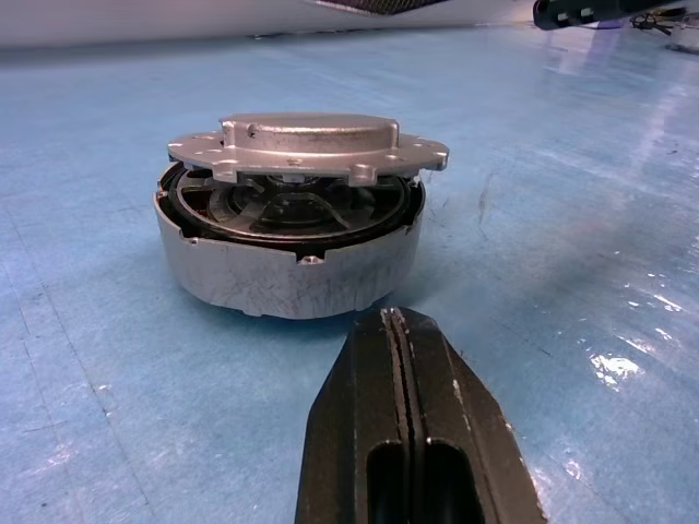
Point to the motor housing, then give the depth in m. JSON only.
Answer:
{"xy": [289, 262], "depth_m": 0.122}

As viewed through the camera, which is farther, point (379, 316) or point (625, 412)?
point (625, 412)

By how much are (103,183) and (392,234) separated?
0.178 m

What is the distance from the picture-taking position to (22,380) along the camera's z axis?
124 millimetres

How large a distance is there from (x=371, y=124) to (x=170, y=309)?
0.094 m

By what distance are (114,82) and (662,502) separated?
1.554 ft

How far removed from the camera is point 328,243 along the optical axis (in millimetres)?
124

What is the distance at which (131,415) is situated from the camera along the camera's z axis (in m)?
0.117

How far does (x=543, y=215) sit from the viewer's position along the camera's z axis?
0.231 metres

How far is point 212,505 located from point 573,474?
92mm

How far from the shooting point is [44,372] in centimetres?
12.7

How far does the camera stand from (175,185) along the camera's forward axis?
0.433 ft

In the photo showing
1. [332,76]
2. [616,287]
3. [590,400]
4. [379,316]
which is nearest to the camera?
[379,316]

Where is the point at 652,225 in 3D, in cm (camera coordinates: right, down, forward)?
(16.2, -2.2, 22.8)

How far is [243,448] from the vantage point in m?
0.112

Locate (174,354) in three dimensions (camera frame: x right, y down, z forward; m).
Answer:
(-0.056, 0.028, 0.136)

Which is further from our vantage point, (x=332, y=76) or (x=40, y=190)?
(x=332, y=76)

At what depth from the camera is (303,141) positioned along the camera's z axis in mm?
114
